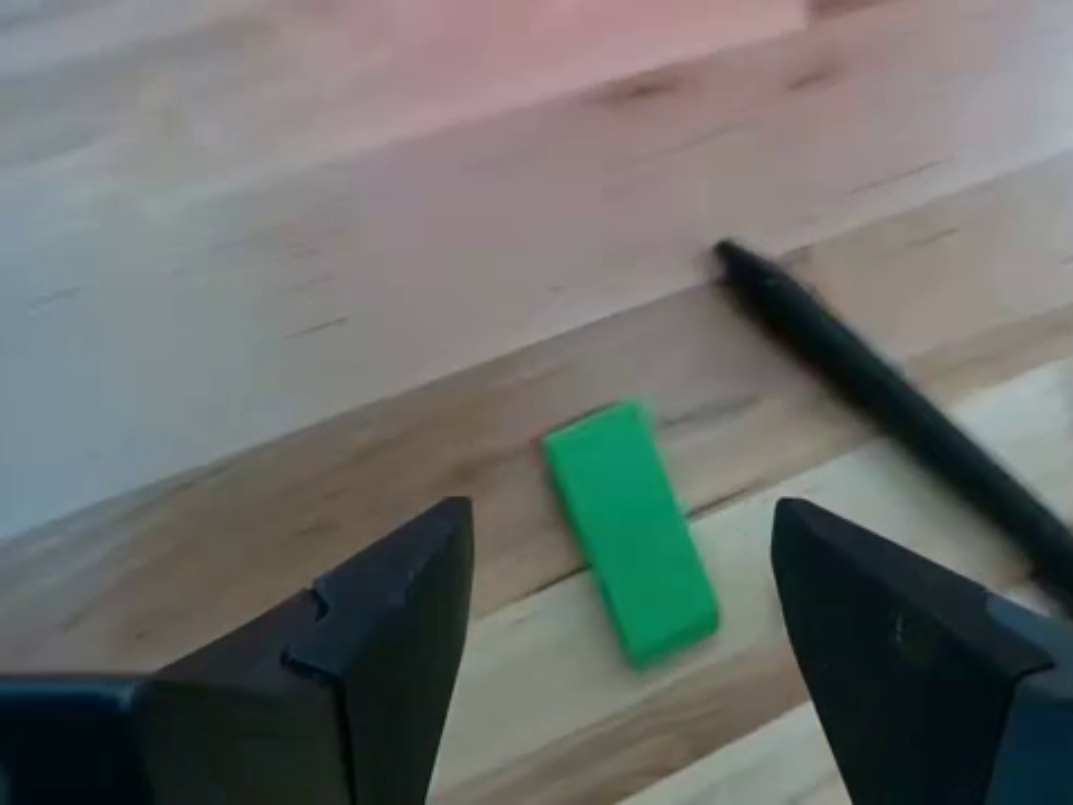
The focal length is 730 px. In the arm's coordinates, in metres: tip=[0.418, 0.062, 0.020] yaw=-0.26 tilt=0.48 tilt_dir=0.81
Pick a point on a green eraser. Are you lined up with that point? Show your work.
Green eraser: at (631, 533)
Going straight down, the gripper lands at: (590, 520)
Offset right in the image ~ 0.008 m
Offset up in the image ~ -0.002 m
Image right, in the arm's axes = (cos(yaw), sin(yaw)) = (cos(-0.26), sin(-0.26)) = (0.966, -0.257)
Image up, in the arm's axes = (-sin(yaw), cos(yaw)) = (0.257, 0.966)
Move = offset right * image right + offset up * image up = 0.008 * (0.966, -0.257) + (-0.002) * (0.257, 0.966) = (0.007, -0.004) m
Goal = tip + move = (0.418, 0.062) + (0.007, -0.004) = (0.425, 0.058) m
Length of the move = sqrt(0.007**2 + (-0.004)**2) = 0.008 m
Lined up (within 0.02 m)? 0.008 < 0.02, so yes
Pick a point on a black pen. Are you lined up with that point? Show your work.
Black pen: at (946, 450)
Going straight down, the gripper lands at: (590, 520)
Offset right in the image ~ 0.077 m
Offset up in the image ~ 0.013 m
Image right, in the arm's axes = (cos(yaw), sin(yaw)) = (cos(-0.26), sin(-0.26)) = (0.966, -0.257)
Image up, in the arm's axes = (-sin(yaw), cos(yaw)) = (0.257, 0.966)
Move = offset right * image right + offset up * image up = 0.077 * (0.966, -0.257) + 0.013 * (0.257, 0.966) = (0.078, -0.007) m
Goal = tip + move = (0.418, 0.062) + (0.078, -0.007) = (0.496, 0.055) m
Length of the move = sqrt(0.078**2 + (-0.007)**2) = 0.078 m
Lined up (within 0.02 m)? 0.078 >= 0.02, so no
